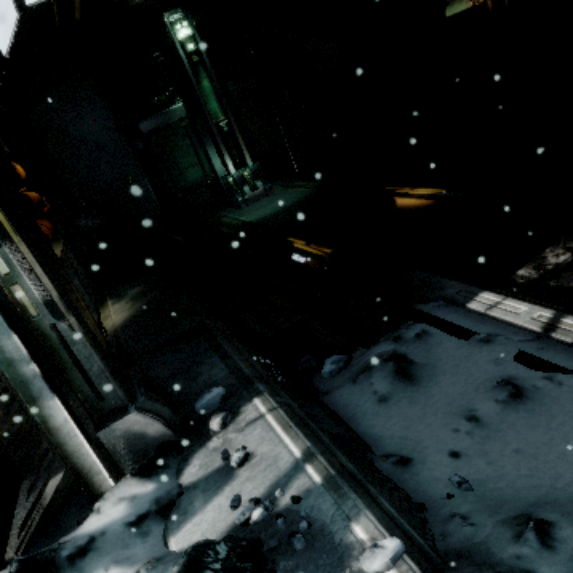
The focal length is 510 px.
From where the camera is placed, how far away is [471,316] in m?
3.83

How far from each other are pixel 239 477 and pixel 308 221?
5852 millimetres

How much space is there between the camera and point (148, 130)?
10.7 meters

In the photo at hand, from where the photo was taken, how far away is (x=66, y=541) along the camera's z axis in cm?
226

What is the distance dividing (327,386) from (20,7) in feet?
20.3

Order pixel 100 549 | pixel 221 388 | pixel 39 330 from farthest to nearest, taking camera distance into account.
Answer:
1. pixel 221 388
2. pixel 39 330
3. pixel 100 549

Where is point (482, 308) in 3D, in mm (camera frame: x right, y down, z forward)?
(1418, 164, 3785)

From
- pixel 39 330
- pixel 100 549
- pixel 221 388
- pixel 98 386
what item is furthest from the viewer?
pixel 221 388

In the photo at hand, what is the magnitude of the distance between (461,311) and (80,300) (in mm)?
2967

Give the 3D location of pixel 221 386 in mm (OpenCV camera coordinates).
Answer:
(-429, 660, 3324)

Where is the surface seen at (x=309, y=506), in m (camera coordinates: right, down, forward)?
(0.09, 0.92, 2.12)

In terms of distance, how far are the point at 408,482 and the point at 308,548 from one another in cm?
71

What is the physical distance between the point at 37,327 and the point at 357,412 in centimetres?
187

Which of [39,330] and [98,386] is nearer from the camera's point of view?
[39,330]

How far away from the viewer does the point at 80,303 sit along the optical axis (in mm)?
3956

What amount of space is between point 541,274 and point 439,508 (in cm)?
241

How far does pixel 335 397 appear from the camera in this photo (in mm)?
3342

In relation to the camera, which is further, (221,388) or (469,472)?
(221,388)

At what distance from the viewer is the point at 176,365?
12.7ft

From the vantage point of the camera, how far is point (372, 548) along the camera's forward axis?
1.80 meters

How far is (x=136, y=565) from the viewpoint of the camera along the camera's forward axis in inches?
82.4

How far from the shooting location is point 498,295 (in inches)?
152

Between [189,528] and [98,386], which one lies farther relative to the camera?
[98,386]
